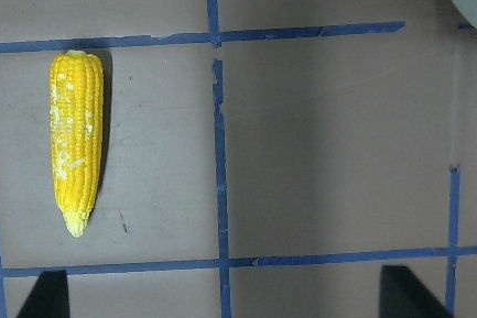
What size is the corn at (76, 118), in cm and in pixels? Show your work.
Real size ≈ 18.4 cm
Edges: (76, 51), (76, 237)
Size in pixels = 237 - 51 = 186 px
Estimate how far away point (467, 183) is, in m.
0.52
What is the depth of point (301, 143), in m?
0.51
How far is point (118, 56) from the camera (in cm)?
49.8
